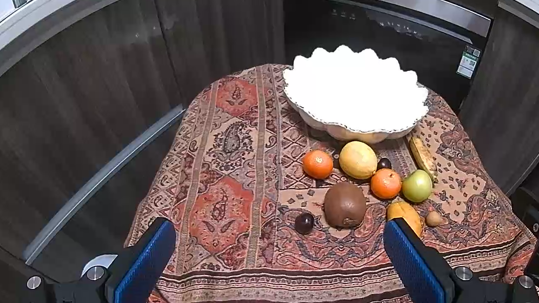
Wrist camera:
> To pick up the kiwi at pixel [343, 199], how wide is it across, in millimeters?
56 millimeters
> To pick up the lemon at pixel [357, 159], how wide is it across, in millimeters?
60 millimeters
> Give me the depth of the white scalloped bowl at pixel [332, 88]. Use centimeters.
53.9 centimeters
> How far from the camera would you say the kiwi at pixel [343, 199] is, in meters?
0.318 meters
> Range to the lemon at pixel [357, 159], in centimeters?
36.3 centimeters
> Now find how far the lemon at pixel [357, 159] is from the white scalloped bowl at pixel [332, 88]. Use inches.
9.0 inches
